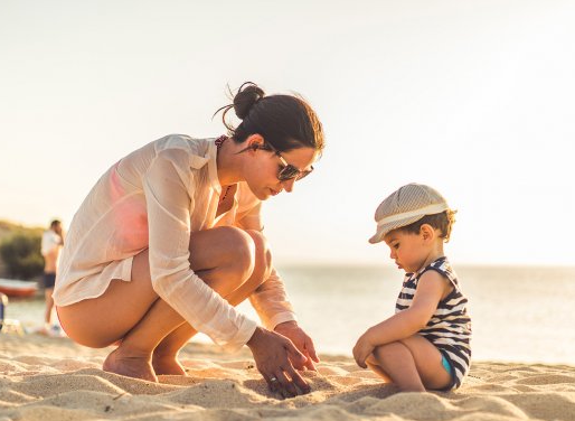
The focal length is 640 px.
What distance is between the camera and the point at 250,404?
8.01ft

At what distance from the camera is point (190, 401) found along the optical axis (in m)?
2.44

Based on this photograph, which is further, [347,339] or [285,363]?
[347,339]

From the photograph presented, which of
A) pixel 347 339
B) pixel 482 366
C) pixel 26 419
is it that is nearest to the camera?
pixel 26 419

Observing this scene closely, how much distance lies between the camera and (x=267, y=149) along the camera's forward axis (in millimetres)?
2968

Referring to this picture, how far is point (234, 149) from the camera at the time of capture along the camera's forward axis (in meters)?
3.10

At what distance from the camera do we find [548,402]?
2.42 metres

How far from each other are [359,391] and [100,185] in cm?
158

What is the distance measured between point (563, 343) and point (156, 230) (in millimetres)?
12678

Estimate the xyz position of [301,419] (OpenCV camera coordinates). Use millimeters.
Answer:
(45, 660, 2052)

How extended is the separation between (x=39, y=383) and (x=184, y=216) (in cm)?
91

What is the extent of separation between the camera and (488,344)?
13.0 m

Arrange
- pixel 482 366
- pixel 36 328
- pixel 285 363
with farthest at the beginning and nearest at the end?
pixel 36 328
pixel 482 366
pixel 285 363

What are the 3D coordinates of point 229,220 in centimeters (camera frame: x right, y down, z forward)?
(-32, 5, 358)

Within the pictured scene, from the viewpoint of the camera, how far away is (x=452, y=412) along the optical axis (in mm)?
2165

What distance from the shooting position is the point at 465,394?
2718mm

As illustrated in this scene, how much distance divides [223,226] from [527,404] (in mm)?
1548

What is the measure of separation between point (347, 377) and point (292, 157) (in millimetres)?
1199

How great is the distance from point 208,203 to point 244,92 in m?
0.57

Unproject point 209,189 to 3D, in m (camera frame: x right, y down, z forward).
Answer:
(-0.37, -0.10, 3.10)

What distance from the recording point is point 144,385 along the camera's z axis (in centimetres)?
281

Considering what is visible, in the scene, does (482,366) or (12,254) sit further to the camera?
(12,254)
